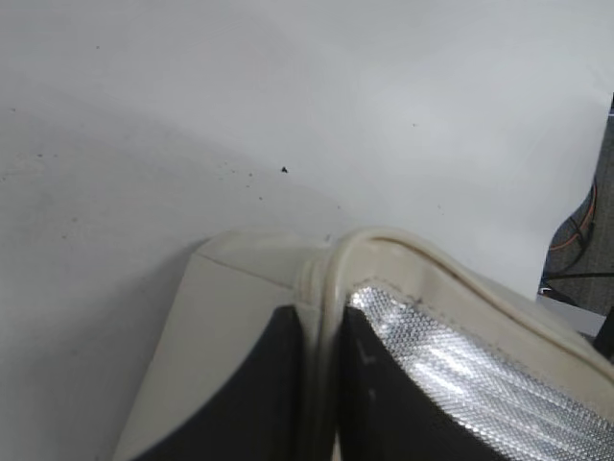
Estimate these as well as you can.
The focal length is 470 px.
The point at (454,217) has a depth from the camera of 12.0 inches.
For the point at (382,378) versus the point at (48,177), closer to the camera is the point at (382,378).
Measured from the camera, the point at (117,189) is 9.2 inches away.
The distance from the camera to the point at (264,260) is 9.4 inches.
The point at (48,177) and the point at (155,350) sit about 3.8 inches from each other.
